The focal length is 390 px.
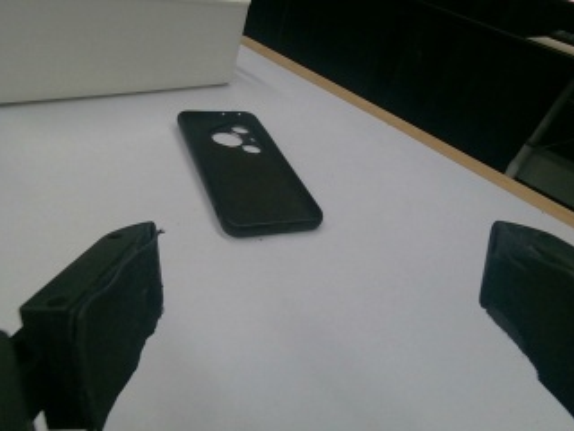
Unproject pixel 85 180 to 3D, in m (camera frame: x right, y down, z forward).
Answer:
(-0.141, -0.024, 0.271)

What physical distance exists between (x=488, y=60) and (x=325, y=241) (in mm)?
1929

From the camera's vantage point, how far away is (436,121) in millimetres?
1978

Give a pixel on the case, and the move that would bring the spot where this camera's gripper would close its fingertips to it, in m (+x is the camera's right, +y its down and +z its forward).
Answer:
(250, 171), offset (-0.039, -0.043, 0.212)

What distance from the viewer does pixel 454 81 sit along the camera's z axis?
6.020 ft

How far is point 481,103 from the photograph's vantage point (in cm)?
190.6

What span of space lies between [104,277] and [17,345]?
0.053ft

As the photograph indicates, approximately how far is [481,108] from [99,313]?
2.175m

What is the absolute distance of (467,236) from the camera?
1.088 ft

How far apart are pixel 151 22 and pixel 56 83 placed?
0.099 m

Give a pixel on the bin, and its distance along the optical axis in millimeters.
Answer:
(88, 43), 328 millimeters

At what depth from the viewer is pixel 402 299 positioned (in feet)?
0.829

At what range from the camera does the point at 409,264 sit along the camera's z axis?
11.11 inches

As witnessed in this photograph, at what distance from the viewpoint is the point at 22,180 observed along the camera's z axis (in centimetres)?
25.6

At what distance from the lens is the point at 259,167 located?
13.14 inches

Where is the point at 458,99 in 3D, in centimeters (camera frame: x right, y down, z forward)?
(84.8, -57.3, 192.3)

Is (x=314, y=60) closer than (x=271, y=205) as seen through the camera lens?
No

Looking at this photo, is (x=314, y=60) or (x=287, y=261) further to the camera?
(x=314, y=60)

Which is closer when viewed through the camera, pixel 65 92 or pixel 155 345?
pixel 155 345
